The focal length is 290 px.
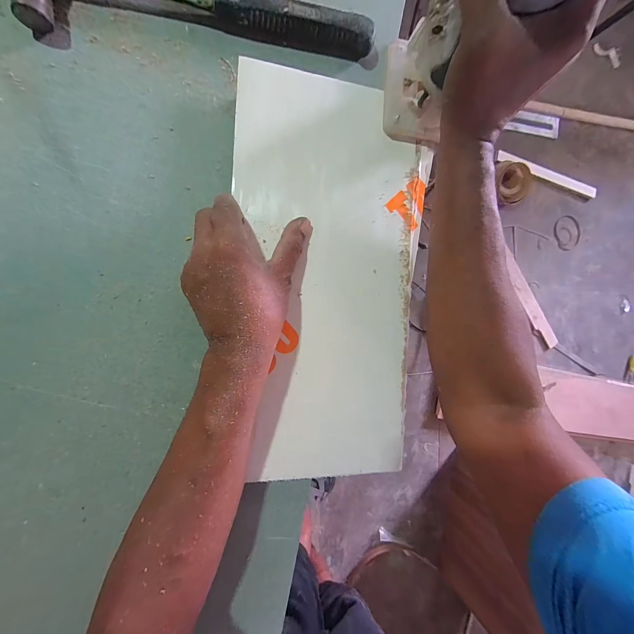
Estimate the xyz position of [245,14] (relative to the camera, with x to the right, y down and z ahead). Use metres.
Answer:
(-0.068, -0.287, 0.272)

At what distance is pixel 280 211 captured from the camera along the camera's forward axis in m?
0.28

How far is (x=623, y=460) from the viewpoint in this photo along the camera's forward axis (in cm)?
154.5

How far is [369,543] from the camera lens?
119.7 centimetres

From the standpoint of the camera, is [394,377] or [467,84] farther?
[394,377]

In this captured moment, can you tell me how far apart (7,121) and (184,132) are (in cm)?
13.8

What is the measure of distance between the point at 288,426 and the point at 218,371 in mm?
100

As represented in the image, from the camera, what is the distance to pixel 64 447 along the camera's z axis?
258 millimetres

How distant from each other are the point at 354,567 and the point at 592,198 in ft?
6.92

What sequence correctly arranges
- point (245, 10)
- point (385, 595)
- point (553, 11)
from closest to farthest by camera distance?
1. point (553, 11)
2. point (245, 10)
3. point (385, 595)

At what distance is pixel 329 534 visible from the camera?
1.17 meters

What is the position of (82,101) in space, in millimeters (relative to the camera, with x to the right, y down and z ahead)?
(-210, -193, 257)

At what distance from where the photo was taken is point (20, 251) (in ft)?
0.81

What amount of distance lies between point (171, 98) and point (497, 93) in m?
0.28

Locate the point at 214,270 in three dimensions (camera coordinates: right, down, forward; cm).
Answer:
(-7.6, -3.5, 21.3)

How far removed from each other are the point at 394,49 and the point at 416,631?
2.05 m

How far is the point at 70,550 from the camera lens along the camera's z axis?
25.4 centimetres

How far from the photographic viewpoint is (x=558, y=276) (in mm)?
1471

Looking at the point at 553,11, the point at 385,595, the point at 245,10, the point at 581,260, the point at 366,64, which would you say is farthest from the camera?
the point at 581,260

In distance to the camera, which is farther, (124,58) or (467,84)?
(124,58)

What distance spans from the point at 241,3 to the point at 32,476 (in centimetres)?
46.7

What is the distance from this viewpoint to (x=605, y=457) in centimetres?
155.4

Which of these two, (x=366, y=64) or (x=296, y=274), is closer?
(x=296, y=274)
